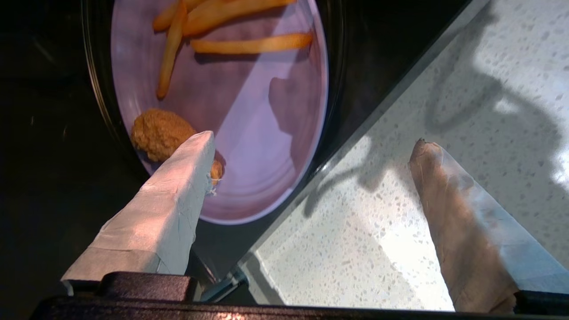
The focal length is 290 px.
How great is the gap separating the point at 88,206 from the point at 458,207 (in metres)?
0.302

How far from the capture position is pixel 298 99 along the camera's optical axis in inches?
6.75

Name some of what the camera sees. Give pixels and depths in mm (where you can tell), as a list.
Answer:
- plate [249,133]
- fried chunk [160,133]: 209 mm
- speckled table [356,248]

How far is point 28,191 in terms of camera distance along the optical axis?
0.248 meters

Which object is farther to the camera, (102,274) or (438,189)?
(438,189)

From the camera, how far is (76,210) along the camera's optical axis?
10.29 inches

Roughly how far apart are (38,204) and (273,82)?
235 mm

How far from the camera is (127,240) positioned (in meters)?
0.070

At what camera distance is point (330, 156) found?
182mm

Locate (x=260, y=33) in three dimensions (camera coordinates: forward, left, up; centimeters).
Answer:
(17.3, 1.5, 7.8)

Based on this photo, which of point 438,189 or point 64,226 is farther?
point 64,226

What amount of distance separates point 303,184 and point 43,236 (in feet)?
0.758

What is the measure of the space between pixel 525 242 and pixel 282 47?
0.143 metres

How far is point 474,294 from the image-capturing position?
0.076 m

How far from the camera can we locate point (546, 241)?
0.172 meters

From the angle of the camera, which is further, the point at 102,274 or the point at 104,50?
the point at 104,50

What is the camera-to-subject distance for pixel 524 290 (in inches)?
2.41

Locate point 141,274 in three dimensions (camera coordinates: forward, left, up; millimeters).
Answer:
(61, 31, -24)
